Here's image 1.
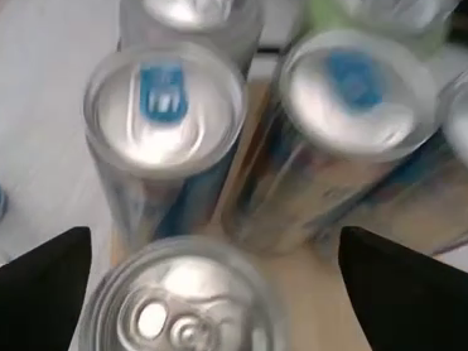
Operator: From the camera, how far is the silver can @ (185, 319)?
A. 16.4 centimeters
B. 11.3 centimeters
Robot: B. 11.3 centimeters
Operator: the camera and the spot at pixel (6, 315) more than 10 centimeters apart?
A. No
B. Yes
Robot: A. No
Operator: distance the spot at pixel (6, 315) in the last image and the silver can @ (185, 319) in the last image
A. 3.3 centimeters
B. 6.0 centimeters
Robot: B. 6.0 centimeters
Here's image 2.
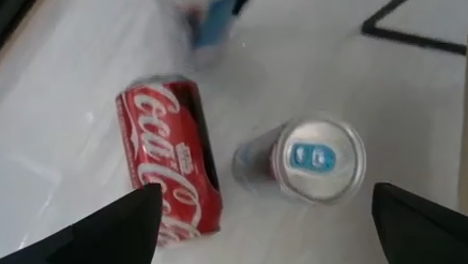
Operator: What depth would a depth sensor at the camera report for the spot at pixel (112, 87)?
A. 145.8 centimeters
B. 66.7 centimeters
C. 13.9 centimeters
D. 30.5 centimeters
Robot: D. 30.5 centimeters
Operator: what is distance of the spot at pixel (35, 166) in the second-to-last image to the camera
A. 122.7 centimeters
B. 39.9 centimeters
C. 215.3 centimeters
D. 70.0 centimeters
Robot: B. 39.9 centimeters
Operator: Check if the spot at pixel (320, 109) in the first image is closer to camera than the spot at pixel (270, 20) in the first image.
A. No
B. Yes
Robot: B. Yes
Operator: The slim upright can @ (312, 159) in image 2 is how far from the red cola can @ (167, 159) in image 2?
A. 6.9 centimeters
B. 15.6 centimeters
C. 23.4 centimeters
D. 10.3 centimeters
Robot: D. 10.3 centimeters
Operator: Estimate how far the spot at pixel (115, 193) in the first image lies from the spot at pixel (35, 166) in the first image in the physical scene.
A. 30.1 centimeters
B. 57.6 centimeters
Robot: A. 30.1 centimeters
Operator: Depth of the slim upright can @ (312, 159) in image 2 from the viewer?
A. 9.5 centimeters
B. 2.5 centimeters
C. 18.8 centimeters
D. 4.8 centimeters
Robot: C. 18.8 centimeters
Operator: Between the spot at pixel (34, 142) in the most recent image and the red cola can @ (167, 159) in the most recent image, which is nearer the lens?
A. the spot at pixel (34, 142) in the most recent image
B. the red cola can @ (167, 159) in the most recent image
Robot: B. the red cola can @ (167, 159) in the most recent image
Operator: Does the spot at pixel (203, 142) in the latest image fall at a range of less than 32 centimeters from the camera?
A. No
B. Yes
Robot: B. Yes
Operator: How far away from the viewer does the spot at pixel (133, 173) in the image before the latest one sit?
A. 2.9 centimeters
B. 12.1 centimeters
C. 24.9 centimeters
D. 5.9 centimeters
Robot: B. 12.1 centimeters
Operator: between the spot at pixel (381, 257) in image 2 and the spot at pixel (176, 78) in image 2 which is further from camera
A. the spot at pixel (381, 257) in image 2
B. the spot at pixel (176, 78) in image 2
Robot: A. the spot at pixel (381, 257) in image 2
